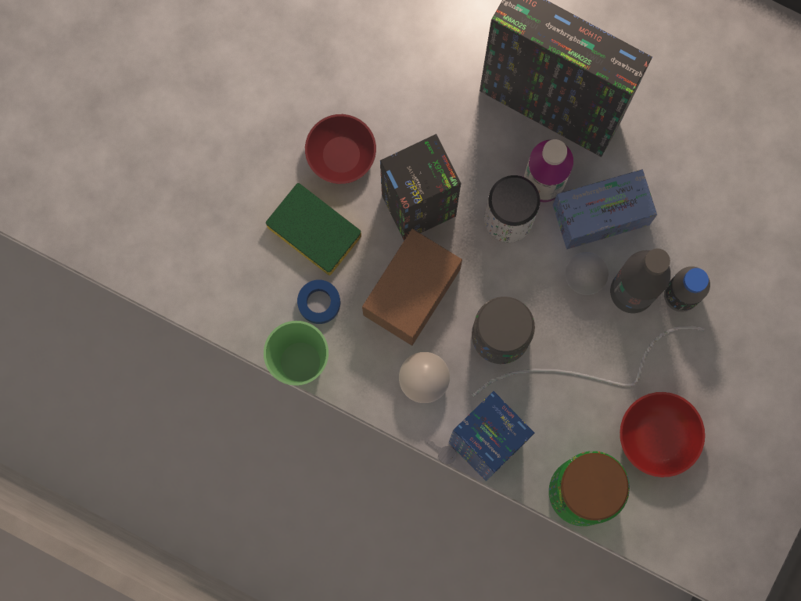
What's the depth of the surface at (x=360, y=177) in this frame, in m? Roughly is fine. Format: JSON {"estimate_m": 2.3}
In the actual world, the bowl at (x=340, y=149) is how far from the ball at (x=424, y=377), in m? Roughly is fine. Format: JSON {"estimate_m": 0.3}
How far is the bowl at (x=340, y=149) from me, looking through this camera, in m? Roughly is fine. Format: JSON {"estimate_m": 2.4}
Looking at this photo, what's the depth of the box at (x=605, y=209), in m? Roughly is fine. Format: JSON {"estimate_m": 2.3}
i need the depth for the ball at (x=424, y=377)
Give it in m. Roughly is fine. Format: JSON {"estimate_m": 2.3}
